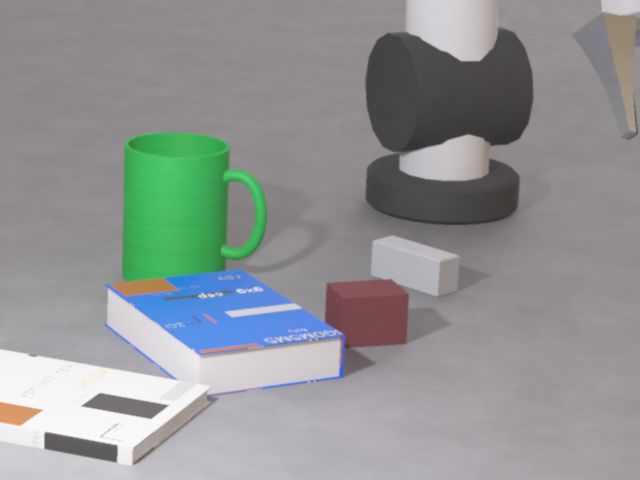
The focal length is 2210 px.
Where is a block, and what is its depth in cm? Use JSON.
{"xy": [415, 266], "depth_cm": 182.1}
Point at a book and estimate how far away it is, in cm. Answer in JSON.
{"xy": [224, 332], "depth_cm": 160.0}
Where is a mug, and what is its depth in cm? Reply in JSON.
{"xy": [181, 206], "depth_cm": 177.6}
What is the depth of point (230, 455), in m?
1.462
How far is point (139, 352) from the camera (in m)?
1.649
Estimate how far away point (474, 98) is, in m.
2.006
